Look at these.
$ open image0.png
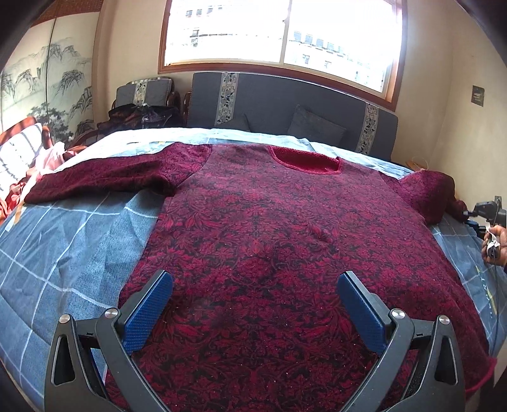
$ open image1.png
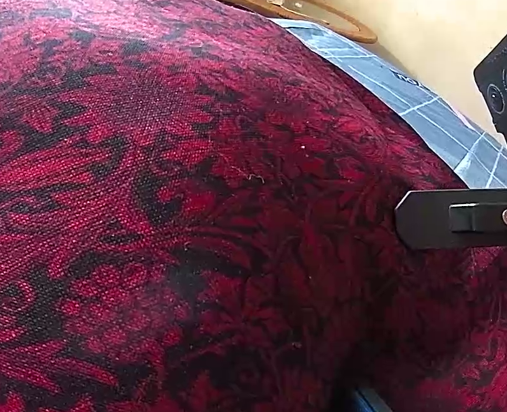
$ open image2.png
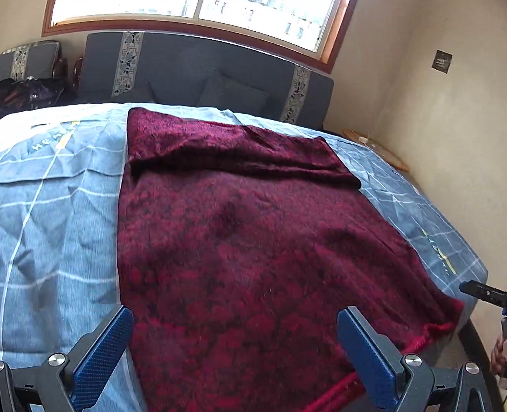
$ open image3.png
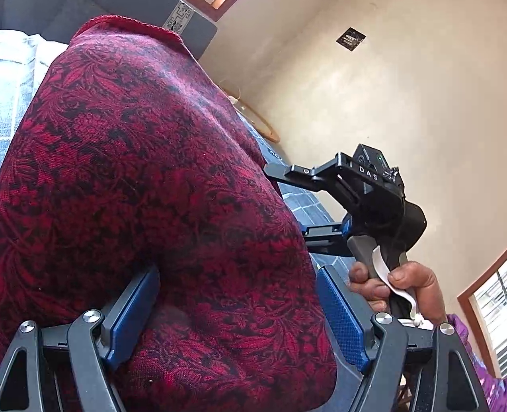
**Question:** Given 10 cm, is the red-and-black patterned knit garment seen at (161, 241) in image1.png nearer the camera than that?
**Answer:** Yep.

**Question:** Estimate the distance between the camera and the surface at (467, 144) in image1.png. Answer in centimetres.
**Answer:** 40.9

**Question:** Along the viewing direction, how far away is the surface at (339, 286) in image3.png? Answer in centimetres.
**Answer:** 9.1

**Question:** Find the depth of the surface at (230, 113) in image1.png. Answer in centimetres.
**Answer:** 8.9

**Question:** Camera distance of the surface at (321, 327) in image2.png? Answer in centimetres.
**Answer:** 19.8

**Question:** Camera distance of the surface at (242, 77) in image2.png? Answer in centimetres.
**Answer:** 134.0

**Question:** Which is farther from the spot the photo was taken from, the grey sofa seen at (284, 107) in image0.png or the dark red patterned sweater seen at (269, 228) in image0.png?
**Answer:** grey sofa

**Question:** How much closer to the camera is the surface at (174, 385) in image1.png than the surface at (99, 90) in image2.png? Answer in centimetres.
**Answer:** 104.3

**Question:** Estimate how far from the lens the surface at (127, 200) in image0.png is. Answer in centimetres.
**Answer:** 23.9

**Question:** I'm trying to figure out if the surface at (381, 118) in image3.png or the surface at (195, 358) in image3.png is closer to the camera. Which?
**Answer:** surface at (195, 358) in image3.png

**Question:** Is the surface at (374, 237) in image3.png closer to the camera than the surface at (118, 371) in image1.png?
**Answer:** Nope.

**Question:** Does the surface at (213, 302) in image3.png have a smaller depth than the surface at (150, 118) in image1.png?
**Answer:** Nope.

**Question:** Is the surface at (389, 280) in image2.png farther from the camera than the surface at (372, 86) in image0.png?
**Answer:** Nope.

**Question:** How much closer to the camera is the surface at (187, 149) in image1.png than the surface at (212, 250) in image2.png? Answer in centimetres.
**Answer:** 15.3

